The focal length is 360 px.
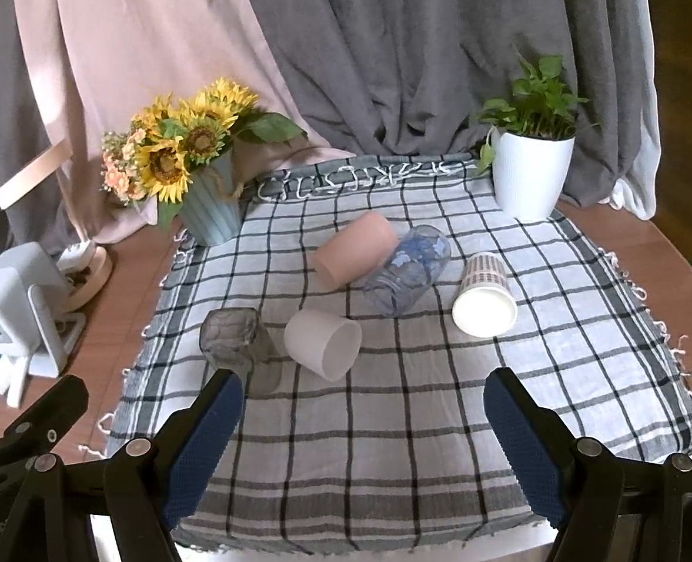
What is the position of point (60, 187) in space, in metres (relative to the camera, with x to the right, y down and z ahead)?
(-0.605, -0.192, 0.569)

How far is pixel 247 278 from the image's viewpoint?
1.763ft

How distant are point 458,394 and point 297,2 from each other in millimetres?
599

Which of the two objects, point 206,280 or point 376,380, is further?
point 206,280

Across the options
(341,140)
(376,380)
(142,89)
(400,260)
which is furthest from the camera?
(341,140)

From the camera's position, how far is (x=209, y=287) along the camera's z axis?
1.747 feet

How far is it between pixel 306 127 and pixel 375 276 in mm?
417

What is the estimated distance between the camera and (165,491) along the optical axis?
0.065 m

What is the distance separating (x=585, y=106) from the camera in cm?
46.3

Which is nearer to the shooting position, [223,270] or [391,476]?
[391,476]

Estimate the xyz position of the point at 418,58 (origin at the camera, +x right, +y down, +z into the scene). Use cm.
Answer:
(11.7, -36.8, 50.9)

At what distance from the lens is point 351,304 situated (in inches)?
18.29

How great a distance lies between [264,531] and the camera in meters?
0.270

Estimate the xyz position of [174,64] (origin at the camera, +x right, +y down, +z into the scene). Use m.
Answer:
(-0.317, -0.390, 0.520)

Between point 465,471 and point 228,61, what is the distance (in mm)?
678

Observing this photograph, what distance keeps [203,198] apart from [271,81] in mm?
263

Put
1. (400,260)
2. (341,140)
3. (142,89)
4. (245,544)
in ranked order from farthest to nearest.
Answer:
(341,140)
(142,89)
(400,260)
(245,544)

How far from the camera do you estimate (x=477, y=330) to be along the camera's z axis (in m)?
0.394

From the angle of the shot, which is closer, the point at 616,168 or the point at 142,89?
the point at 616,168

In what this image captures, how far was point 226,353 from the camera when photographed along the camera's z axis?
335 mm

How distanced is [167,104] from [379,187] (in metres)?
0.415

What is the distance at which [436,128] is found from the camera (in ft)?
1.963

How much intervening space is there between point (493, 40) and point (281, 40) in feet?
1.232
